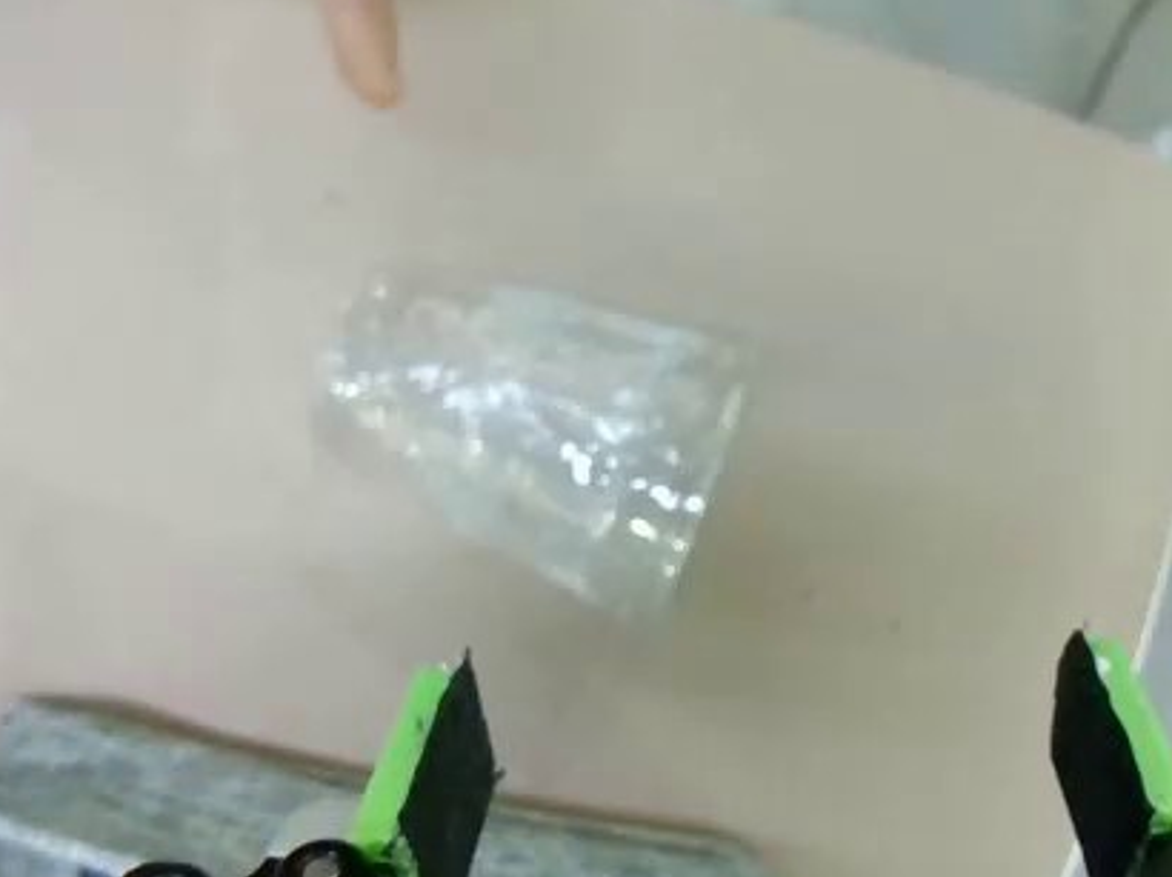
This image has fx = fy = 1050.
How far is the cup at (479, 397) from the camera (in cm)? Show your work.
Actual size ~ 12.7 cm
Edges: (333, 339), (713, 491)
Apparent size = sqrt((713 - 333)**2 + (491 - 339)**2) = 409 px
Depth = focal length * actual size / apparent size = 1050 * 12.7 / 409 = 32.6 cm
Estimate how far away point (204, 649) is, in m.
0.303
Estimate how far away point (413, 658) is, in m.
0.314
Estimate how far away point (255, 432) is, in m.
0.305
